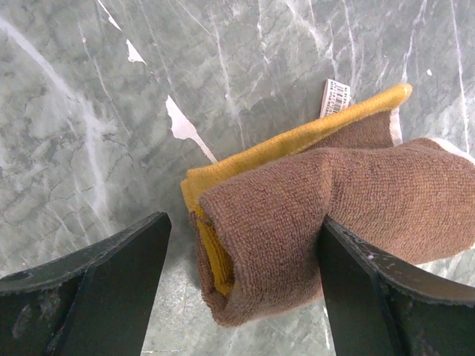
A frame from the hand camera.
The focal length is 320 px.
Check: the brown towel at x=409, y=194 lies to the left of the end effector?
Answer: no
